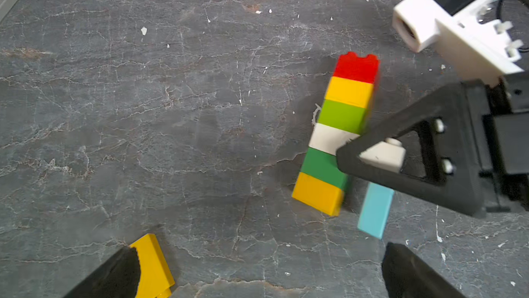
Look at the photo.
In this gripper-camera shot, is the lego brick @ <313, 192> positioned within 20 centimetres of the fingertips, measured point to point? Answer: yes
Which sideways direction, as seen in the image, moves the gripper toward the green brick @ <319, 165>? Answer: right
Does a forward translation of 5 centimetres carry the gripper's fingertips past the point level with the green brick @ <319, 165>? Answer: no
